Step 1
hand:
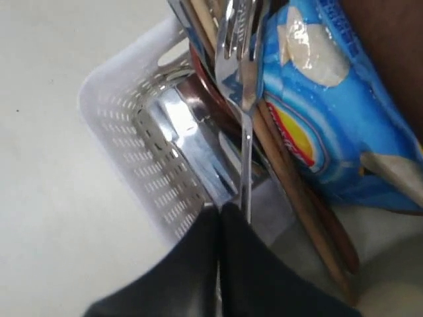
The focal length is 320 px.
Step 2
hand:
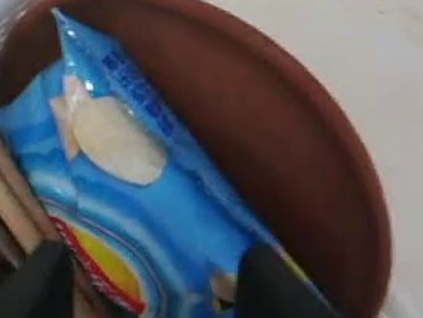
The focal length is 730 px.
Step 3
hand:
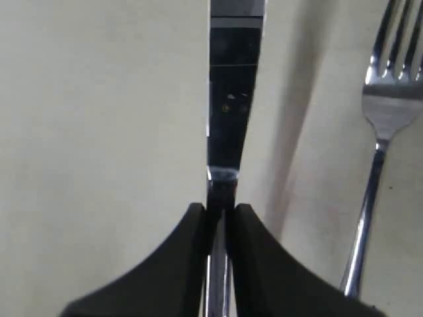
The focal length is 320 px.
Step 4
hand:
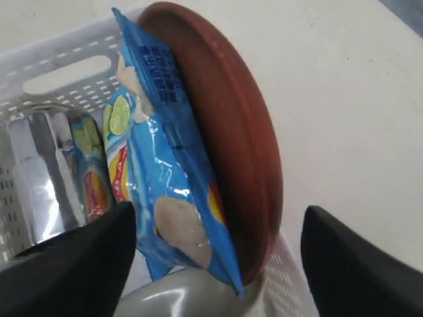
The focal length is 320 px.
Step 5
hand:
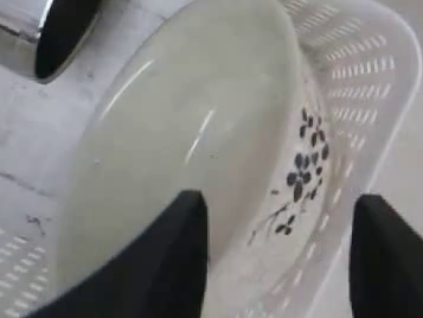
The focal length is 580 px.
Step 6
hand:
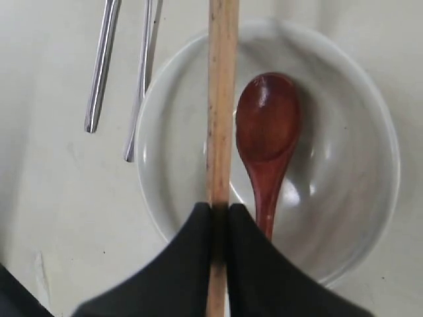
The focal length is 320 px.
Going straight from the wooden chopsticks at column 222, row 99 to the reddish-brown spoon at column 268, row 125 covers 7cm.
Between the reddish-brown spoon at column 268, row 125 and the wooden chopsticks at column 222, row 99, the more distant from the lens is the reddish-brown spoon.
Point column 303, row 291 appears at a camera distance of 6cm.
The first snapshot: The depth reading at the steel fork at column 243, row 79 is 16cm.
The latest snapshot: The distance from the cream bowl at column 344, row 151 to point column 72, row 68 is 23cm.
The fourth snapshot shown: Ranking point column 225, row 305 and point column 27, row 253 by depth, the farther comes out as point column 225, row 305.
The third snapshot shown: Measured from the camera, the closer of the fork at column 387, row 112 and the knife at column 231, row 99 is the knife.
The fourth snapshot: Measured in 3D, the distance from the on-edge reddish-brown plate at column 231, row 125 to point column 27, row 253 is 14cm.
